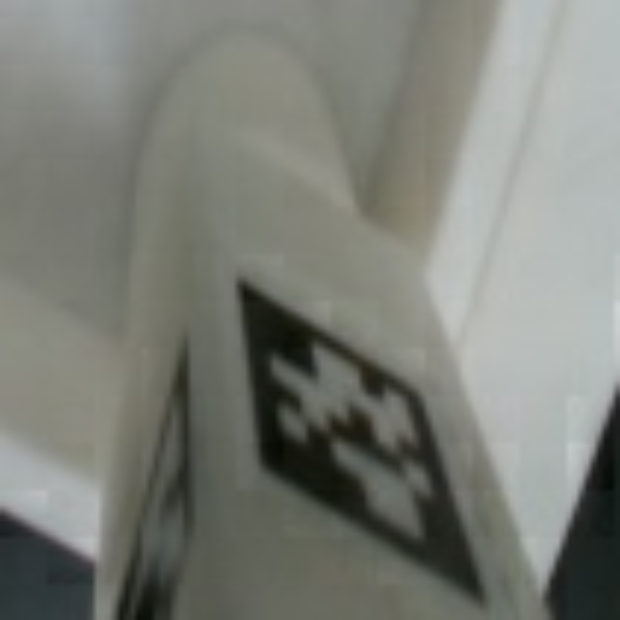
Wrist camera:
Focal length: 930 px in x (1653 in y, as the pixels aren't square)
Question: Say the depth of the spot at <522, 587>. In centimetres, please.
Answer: 8.3 centimetres.

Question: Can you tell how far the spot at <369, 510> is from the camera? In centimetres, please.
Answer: 7.7 centimetres.

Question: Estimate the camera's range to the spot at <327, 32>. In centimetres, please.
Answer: 14.1 centimetres.

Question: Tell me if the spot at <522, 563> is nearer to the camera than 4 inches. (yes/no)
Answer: Yes.

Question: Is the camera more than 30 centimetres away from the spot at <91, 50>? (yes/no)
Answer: No.

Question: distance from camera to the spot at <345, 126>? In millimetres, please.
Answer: 145 millimetres.

